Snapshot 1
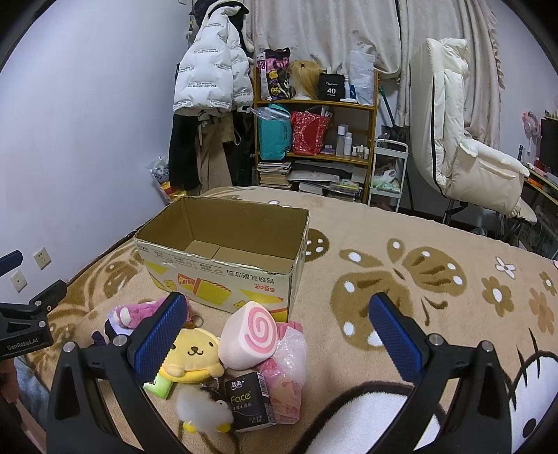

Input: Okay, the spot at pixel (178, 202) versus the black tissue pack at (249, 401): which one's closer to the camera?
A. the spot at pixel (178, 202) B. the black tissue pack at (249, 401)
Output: B
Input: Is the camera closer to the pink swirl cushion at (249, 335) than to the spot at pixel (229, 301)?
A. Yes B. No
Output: A
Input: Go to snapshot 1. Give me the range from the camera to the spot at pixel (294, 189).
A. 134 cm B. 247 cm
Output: A
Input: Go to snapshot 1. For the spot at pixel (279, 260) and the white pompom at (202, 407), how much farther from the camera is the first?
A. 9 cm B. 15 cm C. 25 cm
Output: C
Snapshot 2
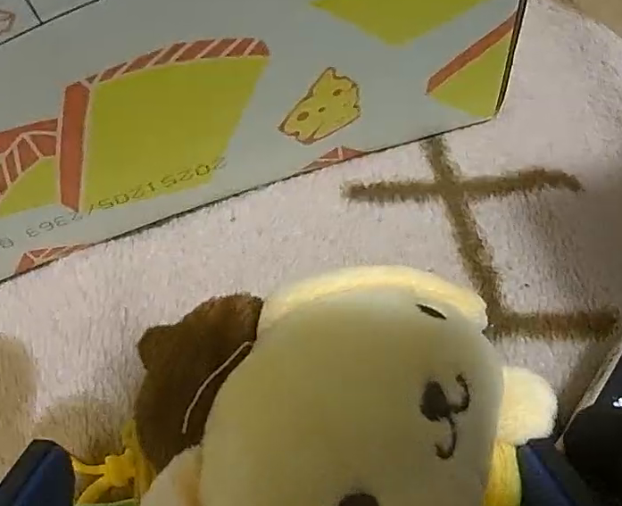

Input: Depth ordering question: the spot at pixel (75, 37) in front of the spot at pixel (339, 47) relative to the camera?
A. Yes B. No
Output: A
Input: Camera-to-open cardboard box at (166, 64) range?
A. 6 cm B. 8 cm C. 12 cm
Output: C
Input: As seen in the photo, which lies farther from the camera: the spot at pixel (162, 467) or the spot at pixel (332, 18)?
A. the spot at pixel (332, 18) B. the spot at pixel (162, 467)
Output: A
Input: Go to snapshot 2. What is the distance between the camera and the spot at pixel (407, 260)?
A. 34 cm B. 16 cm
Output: B
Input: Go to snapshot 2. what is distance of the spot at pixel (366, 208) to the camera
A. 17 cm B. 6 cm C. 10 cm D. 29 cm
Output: A
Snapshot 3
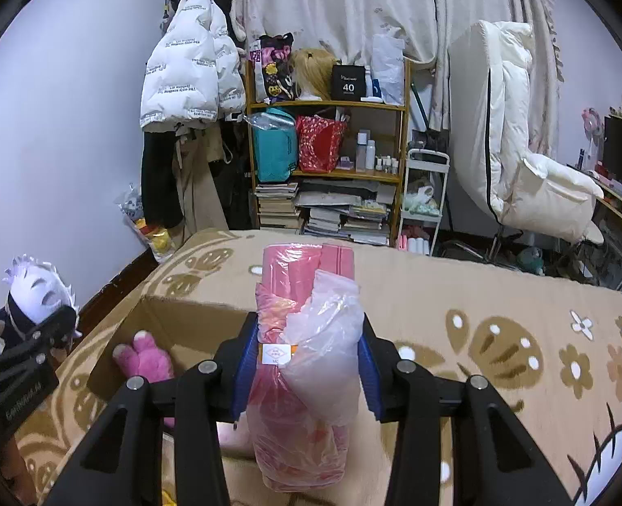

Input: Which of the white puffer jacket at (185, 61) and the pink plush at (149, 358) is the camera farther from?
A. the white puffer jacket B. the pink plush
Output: A
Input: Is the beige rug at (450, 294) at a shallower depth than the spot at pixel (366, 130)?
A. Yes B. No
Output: A
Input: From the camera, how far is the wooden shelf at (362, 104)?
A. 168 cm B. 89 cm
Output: B
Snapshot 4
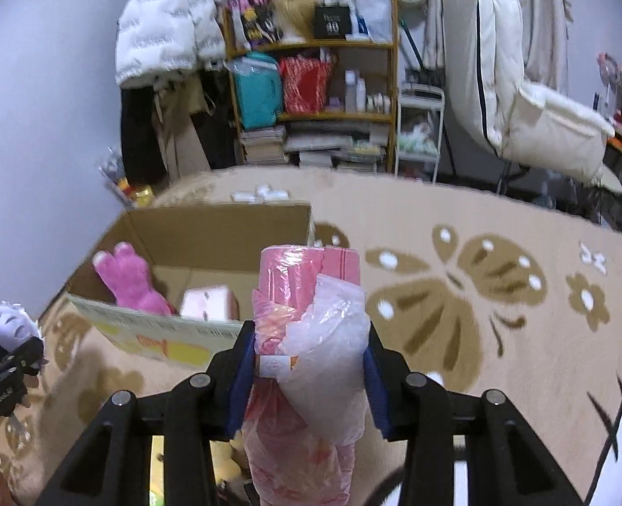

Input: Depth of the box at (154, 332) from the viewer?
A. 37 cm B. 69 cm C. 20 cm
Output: C
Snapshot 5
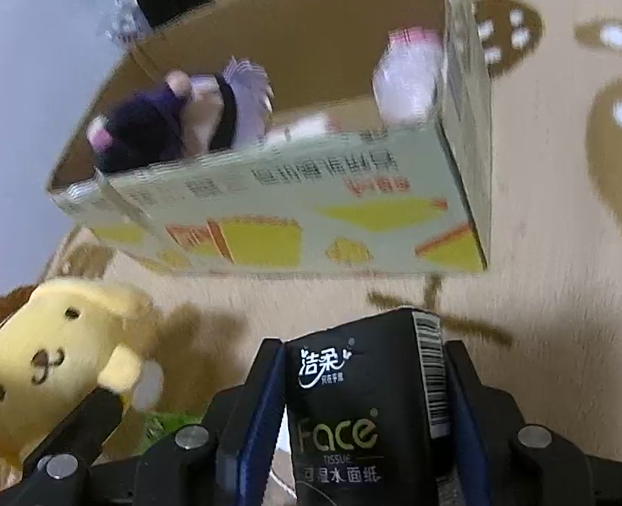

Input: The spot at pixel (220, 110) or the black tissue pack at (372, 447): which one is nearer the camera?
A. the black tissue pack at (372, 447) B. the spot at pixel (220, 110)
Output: A
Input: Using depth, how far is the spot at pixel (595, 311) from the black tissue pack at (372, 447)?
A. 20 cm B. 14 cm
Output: B
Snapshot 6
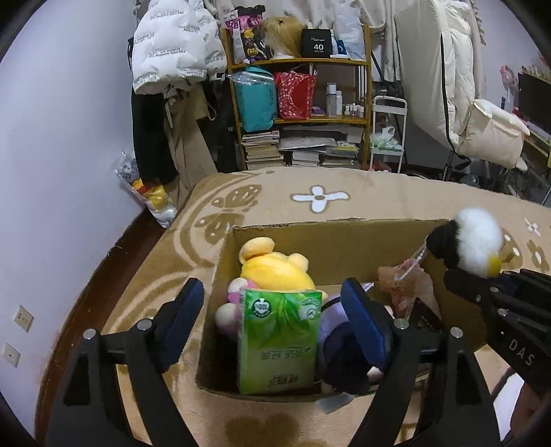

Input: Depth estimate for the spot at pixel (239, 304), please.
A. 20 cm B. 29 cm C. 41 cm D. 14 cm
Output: D
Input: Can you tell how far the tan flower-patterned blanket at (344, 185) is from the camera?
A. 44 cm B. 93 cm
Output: A
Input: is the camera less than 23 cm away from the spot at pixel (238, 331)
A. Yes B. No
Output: A
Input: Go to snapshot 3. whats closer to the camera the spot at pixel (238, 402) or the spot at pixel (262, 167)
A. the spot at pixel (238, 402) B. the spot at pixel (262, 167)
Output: A
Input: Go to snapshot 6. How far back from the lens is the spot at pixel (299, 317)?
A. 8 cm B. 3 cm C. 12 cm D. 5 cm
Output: C
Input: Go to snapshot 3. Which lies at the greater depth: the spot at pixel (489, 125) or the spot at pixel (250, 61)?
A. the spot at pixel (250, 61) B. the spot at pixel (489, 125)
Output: A
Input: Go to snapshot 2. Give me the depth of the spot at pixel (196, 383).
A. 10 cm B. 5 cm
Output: A
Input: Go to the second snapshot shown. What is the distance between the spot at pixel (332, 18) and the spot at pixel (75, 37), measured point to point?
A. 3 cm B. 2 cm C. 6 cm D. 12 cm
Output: C
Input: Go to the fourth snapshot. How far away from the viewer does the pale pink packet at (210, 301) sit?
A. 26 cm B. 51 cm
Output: A
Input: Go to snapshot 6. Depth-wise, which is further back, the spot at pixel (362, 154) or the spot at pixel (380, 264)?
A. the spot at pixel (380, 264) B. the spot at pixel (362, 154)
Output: B
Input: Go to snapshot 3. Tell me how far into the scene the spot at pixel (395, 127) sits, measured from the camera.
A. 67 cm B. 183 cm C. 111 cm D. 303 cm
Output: C
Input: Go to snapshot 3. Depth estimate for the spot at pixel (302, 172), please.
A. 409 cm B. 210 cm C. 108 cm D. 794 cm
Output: C
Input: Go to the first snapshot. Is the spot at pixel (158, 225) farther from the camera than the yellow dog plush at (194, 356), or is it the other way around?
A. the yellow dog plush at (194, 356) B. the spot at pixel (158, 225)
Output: B
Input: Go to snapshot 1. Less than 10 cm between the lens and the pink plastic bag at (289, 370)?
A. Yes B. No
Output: B
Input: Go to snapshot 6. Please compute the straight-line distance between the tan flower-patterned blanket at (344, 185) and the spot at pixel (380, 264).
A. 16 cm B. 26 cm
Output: B
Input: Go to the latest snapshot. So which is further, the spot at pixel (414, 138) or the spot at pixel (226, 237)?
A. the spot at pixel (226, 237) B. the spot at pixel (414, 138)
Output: B
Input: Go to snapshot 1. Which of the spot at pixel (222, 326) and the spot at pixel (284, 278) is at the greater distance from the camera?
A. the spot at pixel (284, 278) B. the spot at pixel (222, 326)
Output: B
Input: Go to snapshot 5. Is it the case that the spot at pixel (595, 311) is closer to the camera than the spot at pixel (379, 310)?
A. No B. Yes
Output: B
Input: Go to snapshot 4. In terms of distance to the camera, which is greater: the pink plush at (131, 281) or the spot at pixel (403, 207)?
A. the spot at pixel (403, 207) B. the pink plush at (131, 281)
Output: A
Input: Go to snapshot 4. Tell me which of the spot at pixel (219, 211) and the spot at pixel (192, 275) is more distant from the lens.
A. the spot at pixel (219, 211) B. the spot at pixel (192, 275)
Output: B
